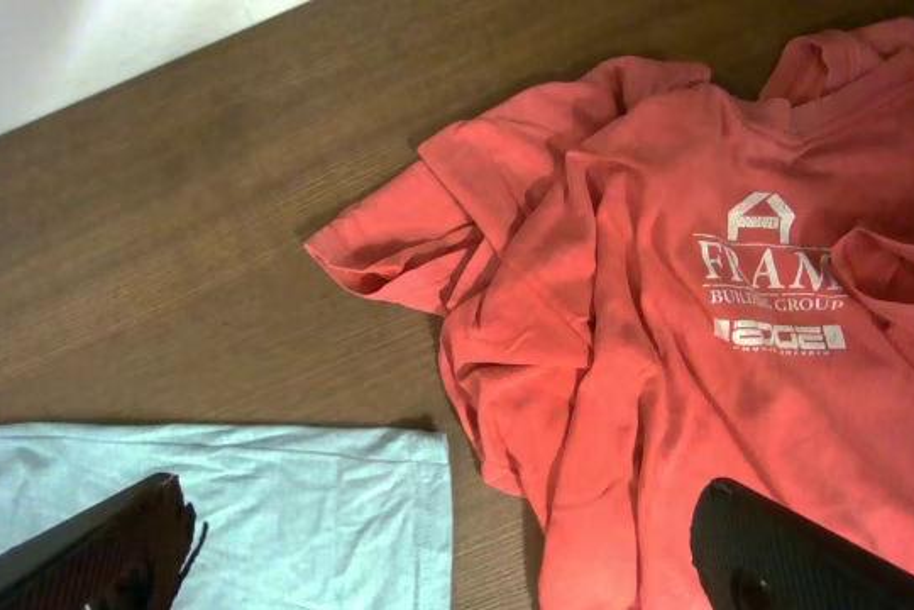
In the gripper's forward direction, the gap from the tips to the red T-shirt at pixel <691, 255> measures 218 mm.
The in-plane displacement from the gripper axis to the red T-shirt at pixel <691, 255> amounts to 139 mm right and 31 mm down.
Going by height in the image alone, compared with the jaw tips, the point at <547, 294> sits higher.
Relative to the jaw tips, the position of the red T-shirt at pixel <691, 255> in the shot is higher.
